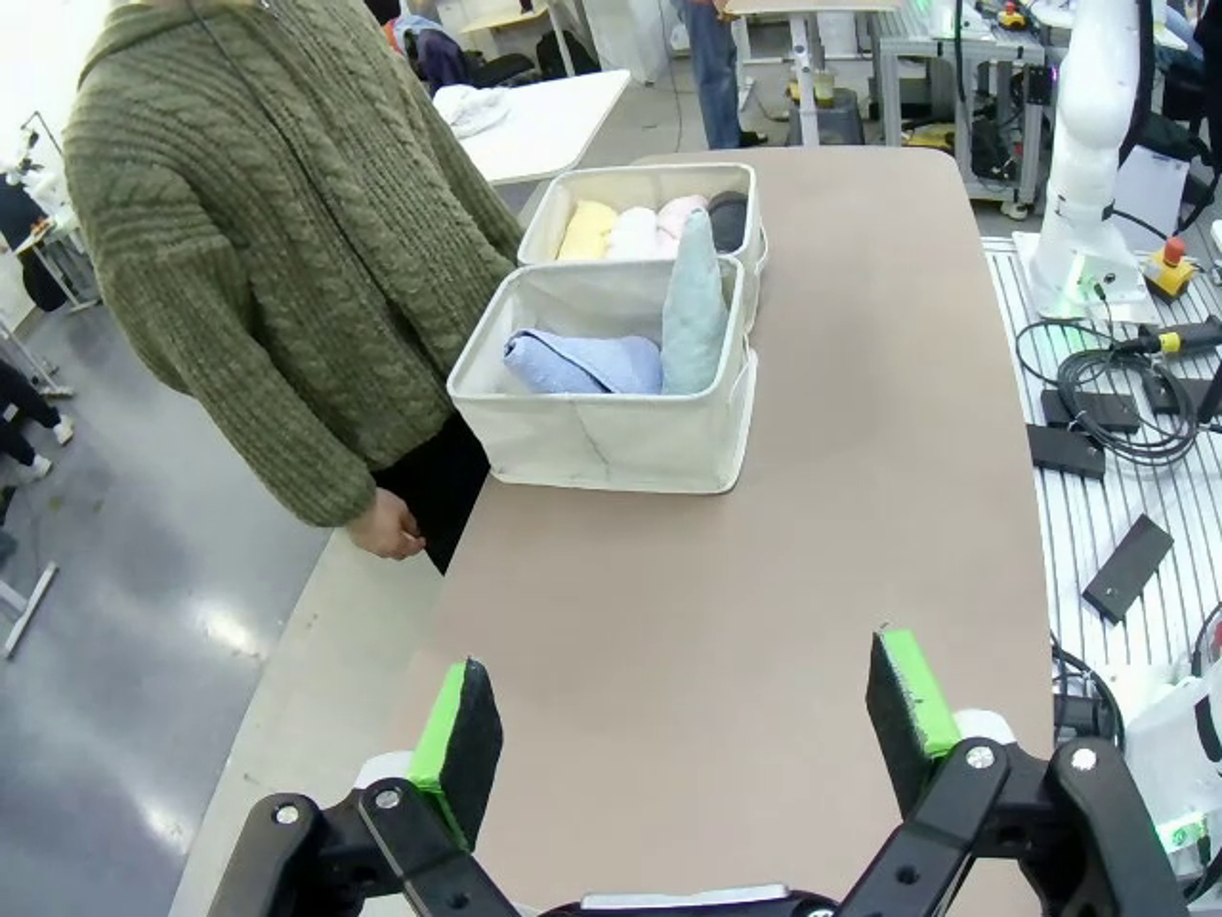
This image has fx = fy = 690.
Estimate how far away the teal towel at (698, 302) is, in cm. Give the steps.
Physical size ≈ 6.0 cm
Opposite edges: (665, 301), (725, 304)
Size in the image = √((725 - 665)² + (304 - 301)²) = 60 px
Distance from the camera = focal length × physical size / size in the image = 690 × 6.0 / 60 = 69.0 cm
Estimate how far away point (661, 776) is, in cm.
53.2
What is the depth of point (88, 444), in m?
2.782
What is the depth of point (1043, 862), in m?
0.080
